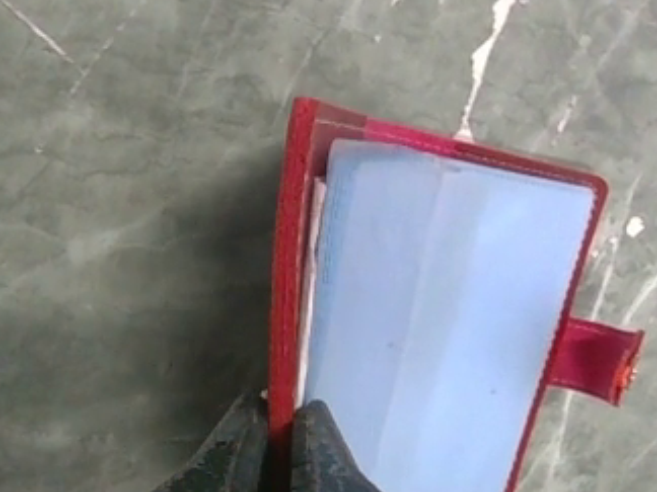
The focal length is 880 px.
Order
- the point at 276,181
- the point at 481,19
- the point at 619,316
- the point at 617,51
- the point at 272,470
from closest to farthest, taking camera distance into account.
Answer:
the point at 272,470, the point at 276,181, the point at 481,19, the point at 617,51, the point at 619,316

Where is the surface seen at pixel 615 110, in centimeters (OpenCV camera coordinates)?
(8.0, -3.8, 24.9)

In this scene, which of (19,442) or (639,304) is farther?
(639,304)

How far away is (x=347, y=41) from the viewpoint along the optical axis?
0.191m

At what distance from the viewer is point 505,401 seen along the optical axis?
23.3 centimetres

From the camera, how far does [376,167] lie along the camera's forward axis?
0.637ft

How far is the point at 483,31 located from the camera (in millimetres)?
213

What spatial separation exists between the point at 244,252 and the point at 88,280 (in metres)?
0.035

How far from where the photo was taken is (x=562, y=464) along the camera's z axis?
0.923ft

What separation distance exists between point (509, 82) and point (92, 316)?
0.118 m

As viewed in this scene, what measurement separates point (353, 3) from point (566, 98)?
7.5 cm

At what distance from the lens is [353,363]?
0.664 feet

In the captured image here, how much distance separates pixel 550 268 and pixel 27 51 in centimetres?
13.6

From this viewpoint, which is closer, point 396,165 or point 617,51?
point 396,165

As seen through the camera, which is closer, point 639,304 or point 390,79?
point 390,79

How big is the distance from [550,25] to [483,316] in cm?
7.6

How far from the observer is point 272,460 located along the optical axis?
0.126m

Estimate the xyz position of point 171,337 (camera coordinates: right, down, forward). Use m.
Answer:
(-0.033, 0.019, 0.183)

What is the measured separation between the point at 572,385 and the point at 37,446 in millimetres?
147

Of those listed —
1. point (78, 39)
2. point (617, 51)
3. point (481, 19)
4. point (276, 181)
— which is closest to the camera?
point (78, 39)

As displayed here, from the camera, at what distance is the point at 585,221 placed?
0.230m

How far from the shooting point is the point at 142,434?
0.184 metres

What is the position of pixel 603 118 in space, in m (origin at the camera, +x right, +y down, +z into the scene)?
(0.076, -0.035, 0.247)
